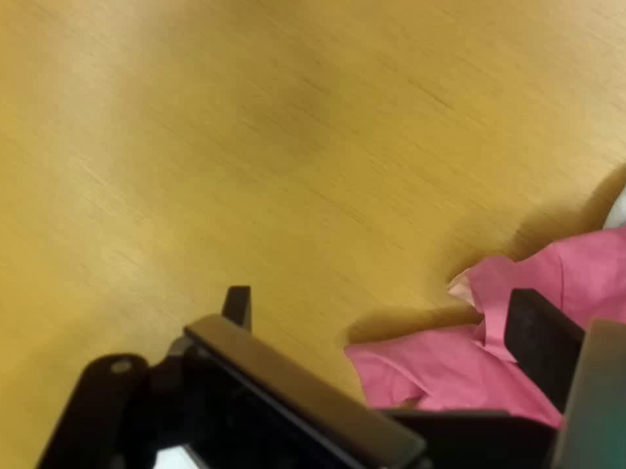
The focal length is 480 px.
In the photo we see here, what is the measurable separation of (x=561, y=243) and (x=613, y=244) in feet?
0.11

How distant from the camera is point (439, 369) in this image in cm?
41.6

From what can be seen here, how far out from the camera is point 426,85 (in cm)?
38.8

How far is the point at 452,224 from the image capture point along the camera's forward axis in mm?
410

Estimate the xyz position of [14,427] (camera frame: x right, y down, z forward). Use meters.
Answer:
(-0.370, 0.239, 0.574)

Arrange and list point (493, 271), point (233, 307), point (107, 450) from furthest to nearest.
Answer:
point (493, 271) > point (233, 307) > point (107, 450)

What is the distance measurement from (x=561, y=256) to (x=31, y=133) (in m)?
0.50

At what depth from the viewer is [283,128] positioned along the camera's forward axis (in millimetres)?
418

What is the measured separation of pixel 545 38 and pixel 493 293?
0.640 ft

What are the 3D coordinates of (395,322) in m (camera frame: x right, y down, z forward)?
(0.075, 0.081, 0.442)

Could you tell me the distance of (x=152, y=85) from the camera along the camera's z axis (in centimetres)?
43.2

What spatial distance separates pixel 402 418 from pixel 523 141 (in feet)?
1.13

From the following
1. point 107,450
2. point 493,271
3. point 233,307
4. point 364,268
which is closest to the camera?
point 107,450

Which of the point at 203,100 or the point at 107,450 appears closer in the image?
the point at 107,450

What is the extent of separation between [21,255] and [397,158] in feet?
1.35

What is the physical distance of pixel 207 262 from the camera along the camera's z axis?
18.33 inches

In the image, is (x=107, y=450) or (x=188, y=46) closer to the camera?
(x=107, y=450)

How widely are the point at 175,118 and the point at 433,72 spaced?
228 millimetres

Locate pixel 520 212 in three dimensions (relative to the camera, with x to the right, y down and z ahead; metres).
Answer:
(0.168, -0.018, 0.398)

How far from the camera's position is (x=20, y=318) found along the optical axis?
0.53 meters

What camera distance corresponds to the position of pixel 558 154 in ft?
1.25

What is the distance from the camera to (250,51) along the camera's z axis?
1.336 ft

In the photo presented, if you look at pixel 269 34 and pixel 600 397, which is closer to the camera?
pixel 600 397
